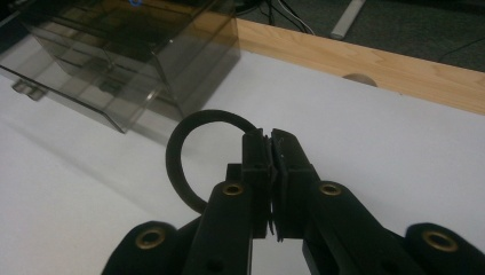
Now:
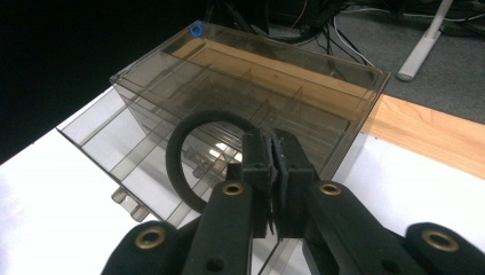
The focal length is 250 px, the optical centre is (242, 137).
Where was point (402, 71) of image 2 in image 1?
[333, 32]
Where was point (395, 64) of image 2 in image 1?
[329, 26]
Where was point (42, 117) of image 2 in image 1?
out of view
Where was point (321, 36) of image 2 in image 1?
[264, 3]
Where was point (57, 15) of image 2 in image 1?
out of view
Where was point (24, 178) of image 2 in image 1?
out of view
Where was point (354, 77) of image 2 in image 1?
out of view
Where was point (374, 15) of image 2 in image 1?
out of view
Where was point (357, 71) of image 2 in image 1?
out of view
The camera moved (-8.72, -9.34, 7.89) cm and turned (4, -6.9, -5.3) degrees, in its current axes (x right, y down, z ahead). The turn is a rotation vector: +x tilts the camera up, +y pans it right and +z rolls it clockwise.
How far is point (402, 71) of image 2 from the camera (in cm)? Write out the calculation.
In image 1: (333, 32)
Lens distortion: small
Corrected for the turn = (333, 32) rotated by (-4, 6.9, 5.3) degrees = (375, 57)
Parallax in x = 375 - 402 = -27 px
Pixels from centre = 375 - 242 = 133 px
Depth = (focal length × move right - pixels from centre × move ahead) / parallax = (250 × (-8.72) - 133 × 7.89) / (-27) = (-2180 - 1049.37) / (-27) = -3229.37 / (-27) = 119.6 cm
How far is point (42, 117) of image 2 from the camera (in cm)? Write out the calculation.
In image 1: out of view, so can't triangulate
Depth ≈ 91.5 cm
